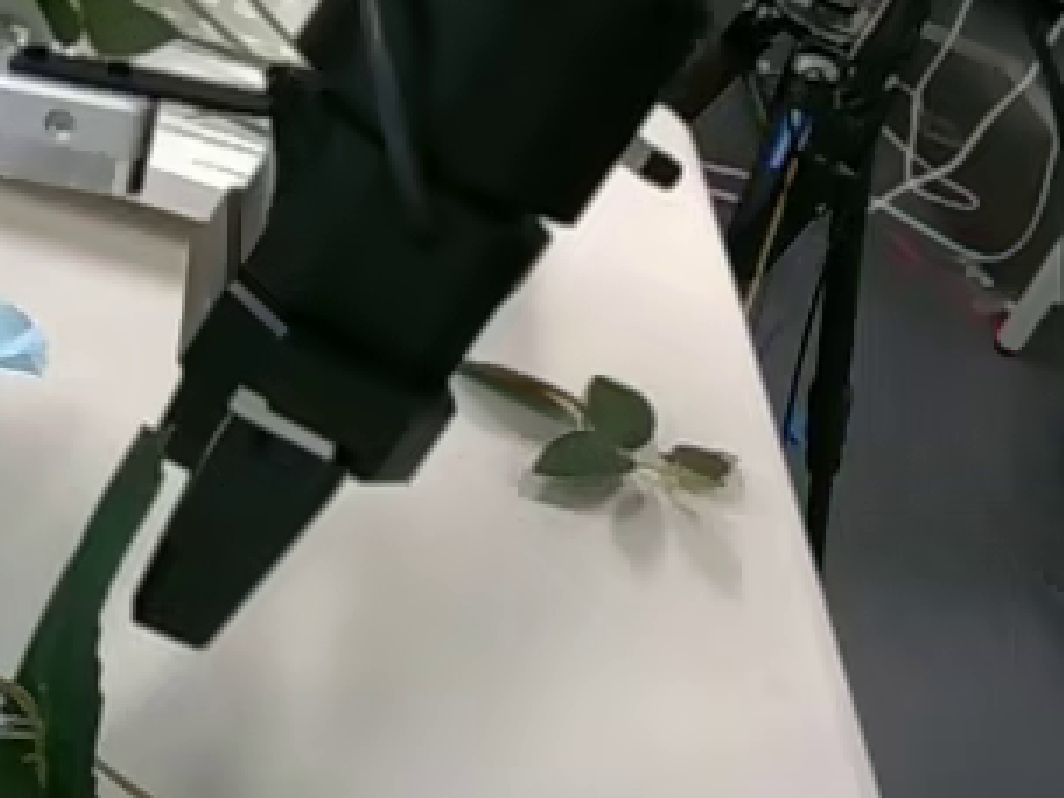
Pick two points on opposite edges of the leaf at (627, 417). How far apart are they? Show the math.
Actual span: about 3.7 cm
Edge pixels: (584, 396), (653, 430)
Apparent span = sqrt((653 - 584)^2 + (430 - 396)^2) = 77 px
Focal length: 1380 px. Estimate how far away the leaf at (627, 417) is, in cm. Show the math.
Depth = focal length * actual span / apparent span = 1380 * 3.7 / 77 = 66.3 cm
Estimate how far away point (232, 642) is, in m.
0.465
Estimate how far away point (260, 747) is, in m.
0.433
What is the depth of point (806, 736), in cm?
53.4
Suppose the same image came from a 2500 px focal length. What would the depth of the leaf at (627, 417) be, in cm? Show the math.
Depth = focal length * actual span / apparent span = 2500 * 3.7 / 77 = 120.1 cm
